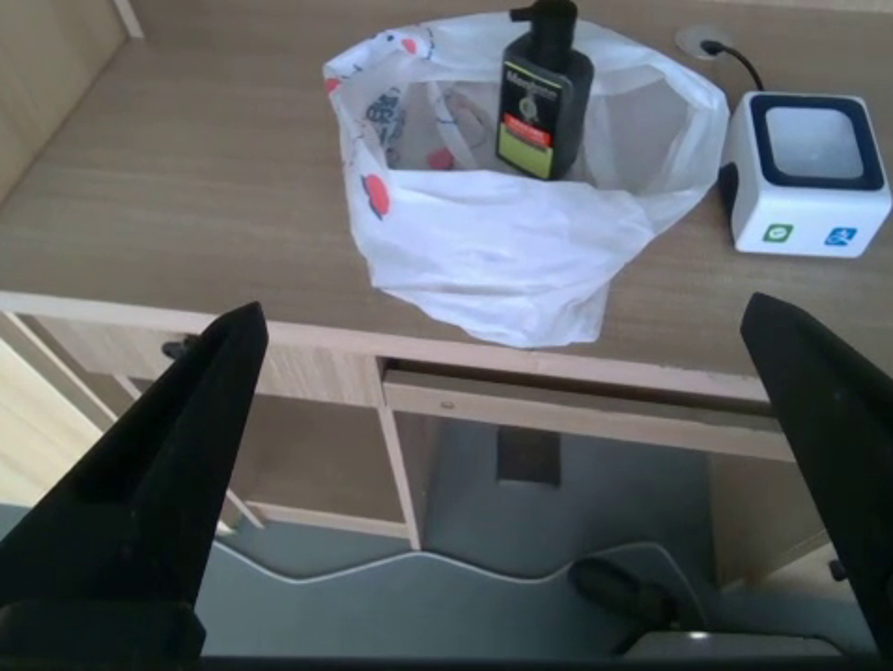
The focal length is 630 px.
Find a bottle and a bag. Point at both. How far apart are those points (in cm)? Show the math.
Bottle: at (546, 66), depth ≈ 41.9 cm
Bag: at (496, 247), depth ≈ 36.3 cm
Offset in the image plane ≈ 13.8 cm
Depth offset = 41.9 - 36.3 = 5.6 cm
Total distance = sqrt(offset in the image plane^2 + depth offset^2) = sqrt(13.8^2 + 5.6^2) = 14.9 cm
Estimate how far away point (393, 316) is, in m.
0.423
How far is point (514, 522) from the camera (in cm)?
104.0
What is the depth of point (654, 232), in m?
0.405
